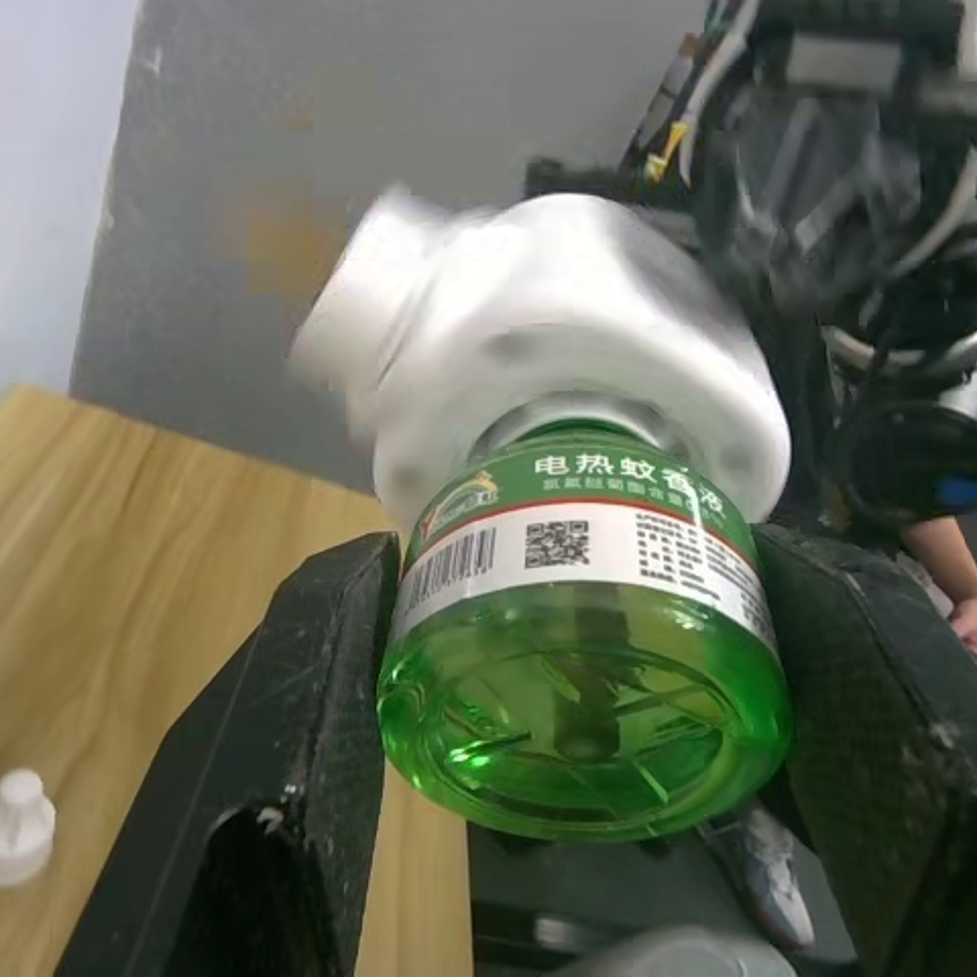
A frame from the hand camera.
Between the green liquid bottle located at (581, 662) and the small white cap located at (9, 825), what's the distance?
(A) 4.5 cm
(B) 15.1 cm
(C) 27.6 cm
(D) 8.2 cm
(C) 27.6 cm

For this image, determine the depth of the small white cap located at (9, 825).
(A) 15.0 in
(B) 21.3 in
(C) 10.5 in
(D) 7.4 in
(C) 10.5 in

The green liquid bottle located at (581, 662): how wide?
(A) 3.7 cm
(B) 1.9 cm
(A) 3.7 cm

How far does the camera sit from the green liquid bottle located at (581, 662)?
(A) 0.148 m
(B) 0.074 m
(B) 0.074 m

